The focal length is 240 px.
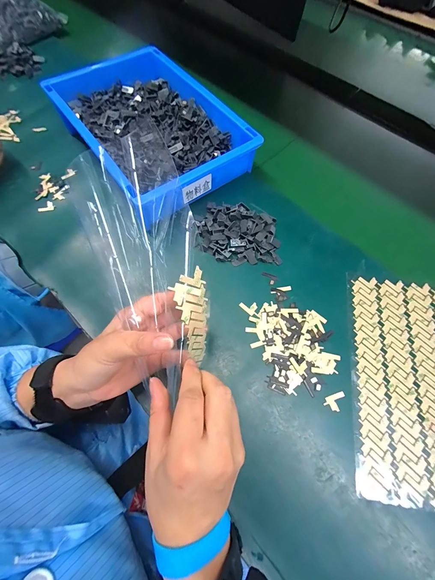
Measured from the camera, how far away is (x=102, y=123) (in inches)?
15.37

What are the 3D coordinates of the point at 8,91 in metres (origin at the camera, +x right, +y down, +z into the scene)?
(-0.434, -0.413, 0.502)

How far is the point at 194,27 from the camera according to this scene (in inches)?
25.51

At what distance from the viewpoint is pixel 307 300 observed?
0.315 metres

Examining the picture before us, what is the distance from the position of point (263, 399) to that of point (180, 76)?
51.9cm

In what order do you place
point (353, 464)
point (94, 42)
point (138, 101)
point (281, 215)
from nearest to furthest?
point (353, 464) < point (281, 215) < point (138, 101) < point (94, 42)

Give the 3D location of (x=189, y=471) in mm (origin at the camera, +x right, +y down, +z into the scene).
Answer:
(-17, 112, 149)

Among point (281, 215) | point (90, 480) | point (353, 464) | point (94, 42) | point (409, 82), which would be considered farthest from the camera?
point (409, 82)

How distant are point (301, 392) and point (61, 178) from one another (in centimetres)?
48.2

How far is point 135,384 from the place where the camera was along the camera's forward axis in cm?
23.9

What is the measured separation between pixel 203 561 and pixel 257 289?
0.253m

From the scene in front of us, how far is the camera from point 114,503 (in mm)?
220

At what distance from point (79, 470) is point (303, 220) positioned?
39.6cm

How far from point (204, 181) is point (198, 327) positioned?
0.231 meters

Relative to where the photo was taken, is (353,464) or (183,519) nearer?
(183,519)

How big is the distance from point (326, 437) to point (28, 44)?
94.2cm

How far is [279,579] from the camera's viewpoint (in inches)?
8.77

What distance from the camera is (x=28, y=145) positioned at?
44.0 centimetres

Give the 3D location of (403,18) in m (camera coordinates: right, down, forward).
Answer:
(0.478, -0.697, 0.620)

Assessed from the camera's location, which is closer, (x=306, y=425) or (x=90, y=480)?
(x=90, y=480)

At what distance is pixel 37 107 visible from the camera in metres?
0.479

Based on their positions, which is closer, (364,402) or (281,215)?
(364,402)

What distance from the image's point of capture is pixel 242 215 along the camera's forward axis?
35.0cm
